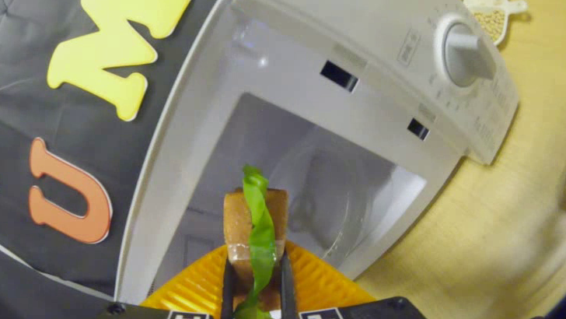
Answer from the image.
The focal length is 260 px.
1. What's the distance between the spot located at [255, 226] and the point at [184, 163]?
Around 4.8 centimeters, point to point.
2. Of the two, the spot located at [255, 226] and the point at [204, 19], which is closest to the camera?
the spot located at [255, 226]
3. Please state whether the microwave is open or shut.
It is open.
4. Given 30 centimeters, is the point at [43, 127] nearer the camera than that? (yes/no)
no
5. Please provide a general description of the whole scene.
A gripper with orange fingers appears at the bottom of the view, in front of a light-coloured microwave with a control knob. A dark surface bearing a yellow letter and an orange letter lies to the left, and a pale wooden surface is visible to the right. A small white scoop containing pale, bead-like contents is at the upper right.
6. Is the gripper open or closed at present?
The gripper is closed around a brown item with a green strip across it.
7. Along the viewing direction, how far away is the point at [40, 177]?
I'd say 39.6 centimeters.
